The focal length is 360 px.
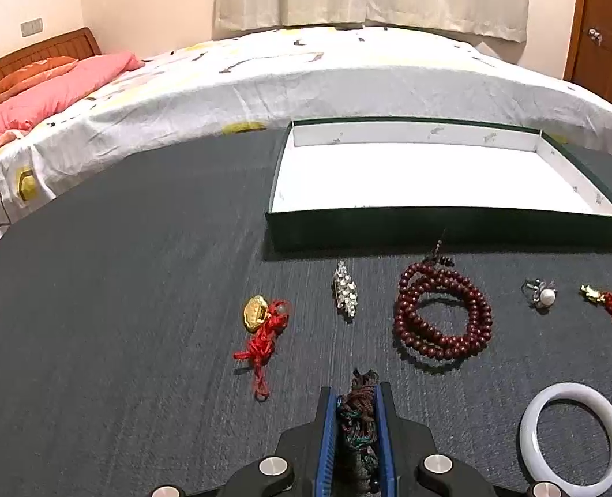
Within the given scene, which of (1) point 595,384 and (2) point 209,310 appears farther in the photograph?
(2) point 209,310

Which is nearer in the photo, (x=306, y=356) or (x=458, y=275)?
(x=306, y=356)

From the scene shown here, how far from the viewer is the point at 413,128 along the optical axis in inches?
16.03

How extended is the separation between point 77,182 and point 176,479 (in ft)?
2.320

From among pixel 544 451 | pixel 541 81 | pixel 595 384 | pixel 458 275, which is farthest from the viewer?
pixel 541 81

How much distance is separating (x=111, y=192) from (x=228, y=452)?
0.408m

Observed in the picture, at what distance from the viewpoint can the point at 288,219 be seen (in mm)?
251

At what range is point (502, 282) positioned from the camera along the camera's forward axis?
0.736 ft

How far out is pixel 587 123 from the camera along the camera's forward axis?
0.509 meters

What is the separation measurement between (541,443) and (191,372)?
20.2 centimetres

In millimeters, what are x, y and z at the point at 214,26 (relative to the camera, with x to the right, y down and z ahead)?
(-551, -1271, 1677)

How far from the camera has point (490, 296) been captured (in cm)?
21.5

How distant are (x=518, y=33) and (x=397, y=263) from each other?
2101mm

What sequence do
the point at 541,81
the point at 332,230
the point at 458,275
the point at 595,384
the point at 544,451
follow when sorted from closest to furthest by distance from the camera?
the point at 544,451
the point at 595,384
the point at 458,275
the point at 332,230
the point at 541,81

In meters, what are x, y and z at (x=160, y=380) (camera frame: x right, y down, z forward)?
(-0.091, 0.076, 0.191)

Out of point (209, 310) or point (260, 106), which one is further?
point (260, 106)

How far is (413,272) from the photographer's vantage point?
0.733ft

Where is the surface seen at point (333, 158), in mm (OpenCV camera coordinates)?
(28, -102, 392)

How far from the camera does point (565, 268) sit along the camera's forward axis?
0.750ft

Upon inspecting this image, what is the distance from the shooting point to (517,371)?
0.167m

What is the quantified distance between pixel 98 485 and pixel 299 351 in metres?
0.146

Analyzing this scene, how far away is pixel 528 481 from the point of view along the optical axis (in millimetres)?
117

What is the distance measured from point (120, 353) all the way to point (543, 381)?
0.270 metres
